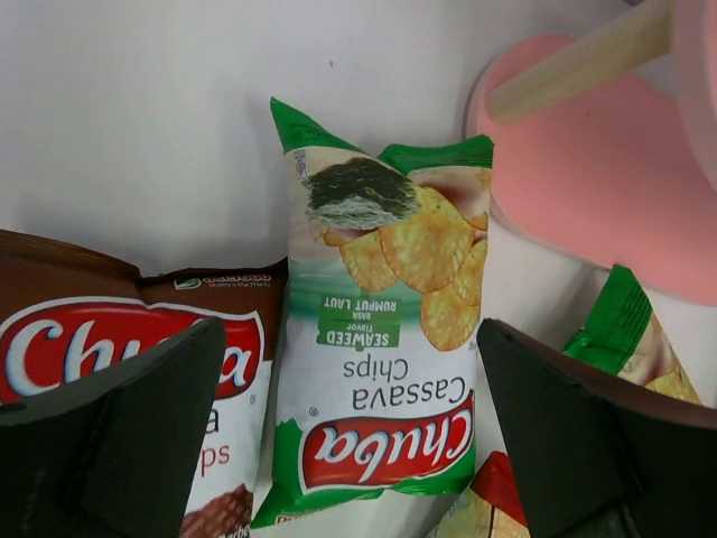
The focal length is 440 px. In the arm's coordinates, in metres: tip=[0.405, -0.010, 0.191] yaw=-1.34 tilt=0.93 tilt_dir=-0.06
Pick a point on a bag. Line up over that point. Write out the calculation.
Bag: at (389, 229)
Spot straight below the gripper: (277, 304)
Error right in the image ~ 0.054 m
Error up in the image ~ 0.046 m
Image right, in the arm's axes = (cos(yaw), sin(yaw)) = (cos(-1.34), sin(-1.34)) = (0.229, -0.973)
Image up, in the arm's axes = (-sin(yaw), cos(yaw)) = (0.973, 0.229)
Move = error right * image right + error up * image up = 0.054 * (0.229, -0.973) + 0.046 * (0.973, 0.229) = (0.057, -0.042) m
New position = tip + move = (0.405, -0.010) + (0.057, -0.042) = (0.462, -0.052) m
Distance to move = sqrt(0.057**2 + (-0.042)**2) = 0.071 m
Already lined up (within 0.02 m)? 0.071 >= 0.02, so no
